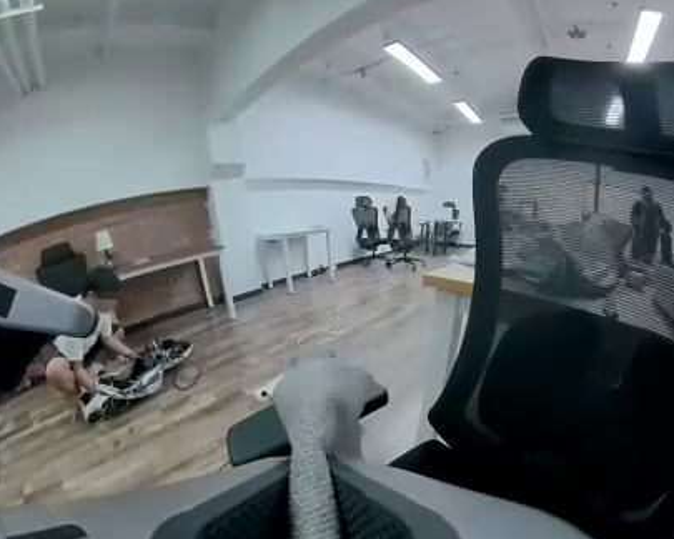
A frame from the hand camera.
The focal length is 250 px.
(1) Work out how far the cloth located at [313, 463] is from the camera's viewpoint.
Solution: Around 79 millimetres
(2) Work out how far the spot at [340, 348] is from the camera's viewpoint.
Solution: Around 1665 millimetres
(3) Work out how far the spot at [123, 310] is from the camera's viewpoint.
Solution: Around 2130 millimetres
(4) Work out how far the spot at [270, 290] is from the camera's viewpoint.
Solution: Around 3257 millimetres
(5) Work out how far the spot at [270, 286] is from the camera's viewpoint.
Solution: Around 3316 millimetres
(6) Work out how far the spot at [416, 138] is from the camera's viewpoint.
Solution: Around 5336 millimetres
